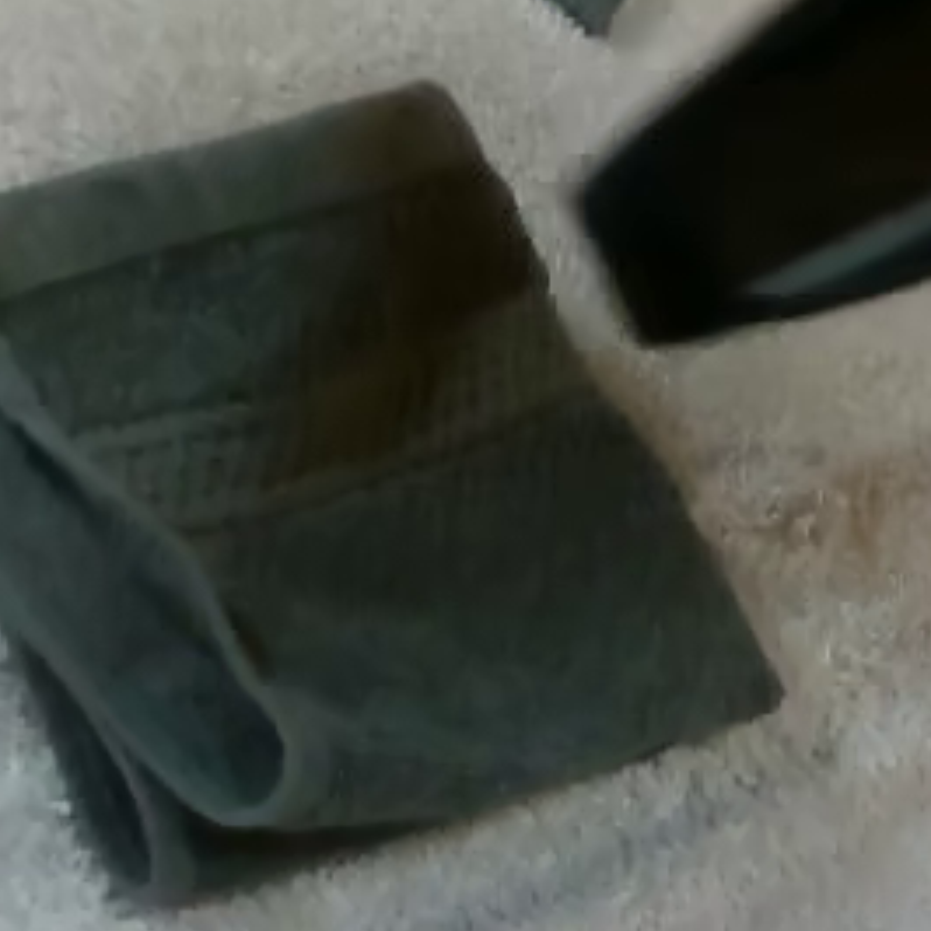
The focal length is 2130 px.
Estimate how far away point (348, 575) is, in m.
0.415
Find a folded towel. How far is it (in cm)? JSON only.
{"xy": [337, 516], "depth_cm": 42.1}
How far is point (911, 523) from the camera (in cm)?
52.1
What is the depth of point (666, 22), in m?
0.562
